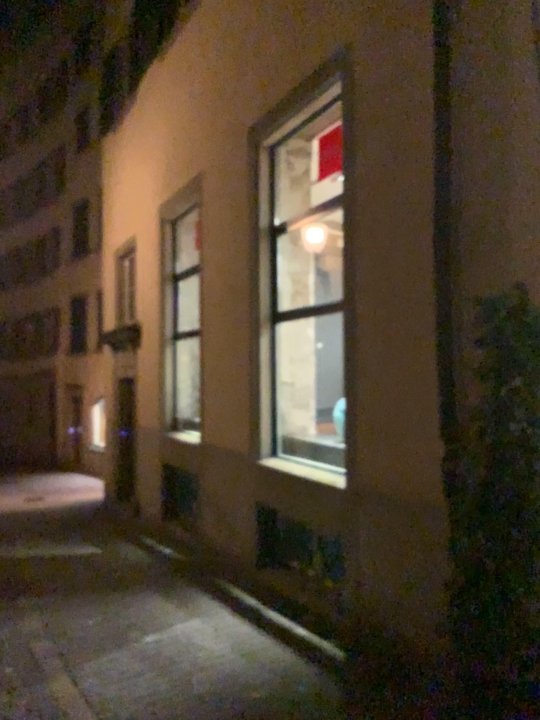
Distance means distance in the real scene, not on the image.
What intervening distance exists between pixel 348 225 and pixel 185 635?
321cm

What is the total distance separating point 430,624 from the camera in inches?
148

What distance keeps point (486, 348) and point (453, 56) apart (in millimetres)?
1900

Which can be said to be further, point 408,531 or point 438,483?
point 408,531

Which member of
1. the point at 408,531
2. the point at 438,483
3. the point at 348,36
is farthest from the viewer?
the point at 348,36

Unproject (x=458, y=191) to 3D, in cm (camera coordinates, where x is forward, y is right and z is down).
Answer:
(359, 112, -95)

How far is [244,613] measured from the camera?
475cm

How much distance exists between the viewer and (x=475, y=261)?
11.3 feet

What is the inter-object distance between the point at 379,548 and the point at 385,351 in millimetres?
1338

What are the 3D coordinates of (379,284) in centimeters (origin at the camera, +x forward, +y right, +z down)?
(416, 76, -46)

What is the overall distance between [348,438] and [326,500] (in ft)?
2.00

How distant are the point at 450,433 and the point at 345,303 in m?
1.48

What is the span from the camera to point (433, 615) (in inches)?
147

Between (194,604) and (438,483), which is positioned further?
(194,604)

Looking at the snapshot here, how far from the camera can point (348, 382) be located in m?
4.52

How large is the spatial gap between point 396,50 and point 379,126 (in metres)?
0.48

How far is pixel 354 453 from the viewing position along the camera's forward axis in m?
4.45

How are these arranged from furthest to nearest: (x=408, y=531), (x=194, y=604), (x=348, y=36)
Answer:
(x=194, y=604)
(x=348, y=36)
(x=408, y=531)

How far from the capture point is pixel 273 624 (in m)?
4.51

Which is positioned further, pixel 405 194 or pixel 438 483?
pixel 405 194

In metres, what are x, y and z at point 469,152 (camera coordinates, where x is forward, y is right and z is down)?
(3.53, 1.16, -1.16)

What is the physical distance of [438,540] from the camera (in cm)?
373

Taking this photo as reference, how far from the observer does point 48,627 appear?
4605 millimetres
